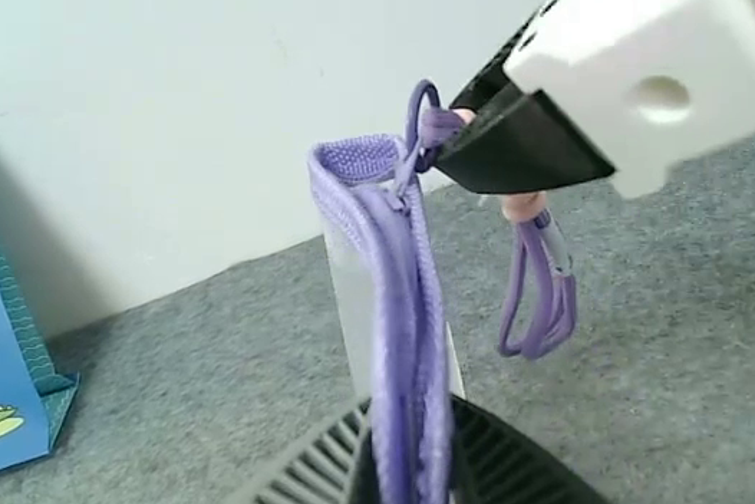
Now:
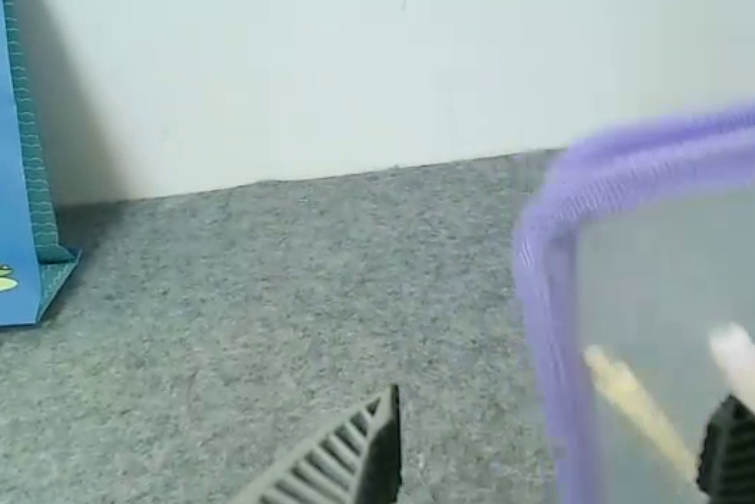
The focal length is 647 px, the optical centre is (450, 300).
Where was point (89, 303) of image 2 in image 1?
[96, 422]
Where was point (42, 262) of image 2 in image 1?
[43, 394]
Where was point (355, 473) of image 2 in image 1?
on the gripper
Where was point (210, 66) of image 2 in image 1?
[159, 171]
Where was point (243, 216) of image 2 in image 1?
[223, 302]
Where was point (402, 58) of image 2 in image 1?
[336, 117]
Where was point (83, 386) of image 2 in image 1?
[105, 502]
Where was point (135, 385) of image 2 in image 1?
[153, 489]
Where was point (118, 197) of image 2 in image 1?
[103, 315]
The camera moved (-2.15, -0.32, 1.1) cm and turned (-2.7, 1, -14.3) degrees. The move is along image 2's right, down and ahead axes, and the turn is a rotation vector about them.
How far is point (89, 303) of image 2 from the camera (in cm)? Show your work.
Match in image 1: (96, 422)
Lens distortion: small
Without the rotation = (96, 422) rotated by (2.7, -1, 14.3) degrees = (67, 299)
Disparity in x = 67 - 89 = -22 px
Pixels from centre = 67 - 450 = -383 px
Depth = (focal length · move right - pixels from centre · move ahead) / disparity = (647 · (-2.15) - (-383) · 1.1) / (-22) = (-1391.05 - (-421.3)) / (-22) = -969.75 / (-22) = 44.1 cm
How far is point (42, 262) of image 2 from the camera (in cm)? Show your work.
Match in image 1: (43, 394)
Lens distortion: small
Without the rotation = (43, 394) rotated by (2.7, -1, 14.3) degrees = (21, 259)
Disparity in x = 21 - 42 = -21 px
Pixels from centre = 21 - 450 = -429 px
Depth = (focal length · move right - pixels from centre · move ahead) / disparity = (647 · (-2.15) - (-429) · 1.1) / (-21) = (-1391.05 - (-471.9)) / (-21) = -919.15 / (-21) = 43.8 cm
